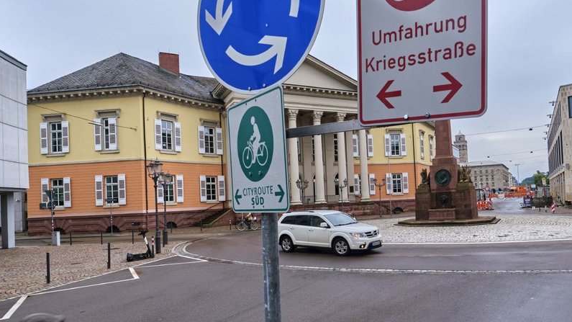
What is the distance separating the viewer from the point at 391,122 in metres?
1.42

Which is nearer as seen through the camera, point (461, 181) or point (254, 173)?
point (254, 173)

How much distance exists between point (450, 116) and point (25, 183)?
26682 millimetres

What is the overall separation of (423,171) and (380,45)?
29.3 meters

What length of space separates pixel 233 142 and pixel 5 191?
82.9 feet

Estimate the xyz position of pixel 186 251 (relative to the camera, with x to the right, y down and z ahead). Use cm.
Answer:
(-457, 418, 2046)

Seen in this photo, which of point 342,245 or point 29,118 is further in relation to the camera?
point 29,118

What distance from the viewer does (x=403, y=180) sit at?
1894 inches

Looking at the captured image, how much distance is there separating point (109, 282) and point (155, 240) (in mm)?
10294

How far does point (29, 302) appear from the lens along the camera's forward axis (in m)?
10.5

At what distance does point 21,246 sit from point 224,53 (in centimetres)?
2985

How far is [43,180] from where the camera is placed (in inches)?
1390

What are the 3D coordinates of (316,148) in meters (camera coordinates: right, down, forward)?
(2.82, -1.14, 38.98)

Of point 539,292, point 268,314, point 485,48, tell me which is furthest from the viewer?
point 539,292

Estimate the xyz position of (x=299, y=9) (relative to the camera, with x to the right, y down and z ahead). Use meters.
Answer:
(0.05, -0.55, 1.61)

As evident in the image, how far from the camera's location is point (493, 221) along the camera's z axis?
26.3 m

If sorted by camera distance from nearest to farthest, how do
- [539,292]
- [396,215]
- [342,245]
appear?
[539,292], [342,245], [396,215]

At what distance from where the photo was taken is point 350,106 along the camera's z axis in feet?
135

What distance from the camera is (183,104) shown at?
38012 mm

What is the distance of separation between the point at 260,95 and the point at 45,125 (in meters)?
38.7

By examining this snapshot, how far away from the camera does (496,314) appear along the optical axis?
7187 millimetres

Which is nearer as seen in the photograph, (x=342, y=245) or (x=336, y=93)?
(x=342, y=245)

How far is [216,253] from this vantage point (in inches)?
729
